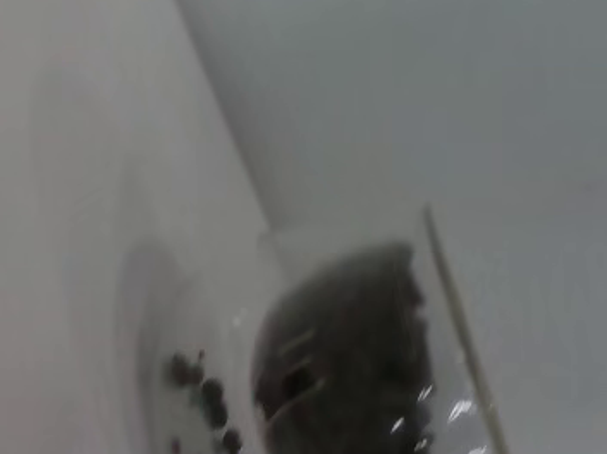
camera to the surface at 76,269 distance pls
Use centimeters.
The camera is 22.6 cm from the surface at 76,269.
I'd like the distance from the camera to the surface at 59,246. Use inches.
8.6 in, roughly.
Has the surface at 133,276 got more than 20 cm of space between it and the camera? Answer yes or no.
yes
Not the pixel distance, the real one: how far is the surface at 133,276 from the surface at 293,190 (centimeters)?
Estimated: 25.4 cm.
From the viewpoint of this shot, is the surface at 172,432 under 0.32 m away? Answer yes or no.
yes
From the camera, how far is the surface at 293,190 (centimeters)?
The surface at 293,190 sits about 51.3 cm away.
